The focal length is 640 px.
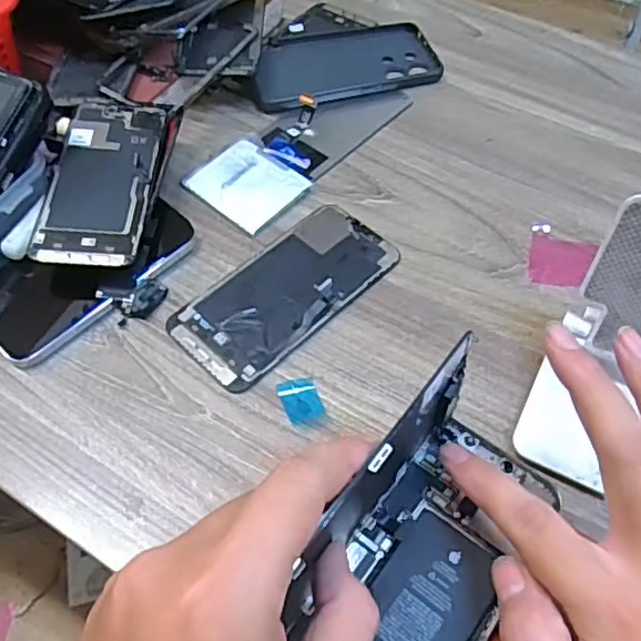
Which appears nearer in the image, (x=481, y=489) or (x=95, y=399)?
(x=481, y=489)

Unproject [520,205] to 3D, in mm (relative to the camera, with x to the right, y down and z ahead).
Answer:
(149, -86, 476)

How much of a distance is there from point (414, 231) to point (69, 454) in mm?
271

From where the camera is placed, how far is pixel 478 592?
0.914 ft

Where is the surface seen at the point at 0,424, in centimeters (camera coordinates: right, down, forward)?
(-18.8, 6.1, 37.5)

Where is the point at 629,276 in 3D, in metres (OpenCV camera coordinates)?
(0.163, -0.023, 0.338)

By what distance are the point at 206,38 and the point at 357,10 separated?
0.168 meters

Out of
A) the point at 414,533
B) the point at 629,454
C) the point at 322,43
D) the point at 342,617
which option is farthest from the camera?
the point at 322,43

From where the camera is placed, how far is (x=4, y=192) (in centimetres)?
41.0

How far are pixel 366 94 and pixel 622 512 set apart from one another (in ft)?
1.346

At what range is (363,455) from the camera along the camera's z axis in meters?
0.233

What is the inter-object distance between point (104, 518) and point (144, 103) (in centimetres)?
29.7

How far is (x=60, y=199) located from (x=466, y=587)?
33.7cm

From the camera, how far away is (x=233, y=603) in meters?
0.173

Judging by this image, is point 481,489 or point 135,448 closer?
point 481,489

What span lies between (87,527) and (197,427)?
0.079 meters

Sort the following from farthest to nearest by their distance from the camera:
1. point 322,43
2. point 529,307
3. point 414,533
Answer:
1. point 322,43
2. point 529,307
3. point 414,533

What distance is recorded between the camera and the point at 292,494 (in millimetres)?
199

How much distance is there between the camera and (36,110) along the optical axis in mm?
415

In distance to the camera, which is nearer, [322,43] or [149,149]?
[149,149]

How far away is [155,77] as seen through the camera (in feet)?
1.651

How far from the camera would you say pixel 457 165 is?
19.71 inches

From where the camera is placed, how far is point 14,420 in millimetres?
376
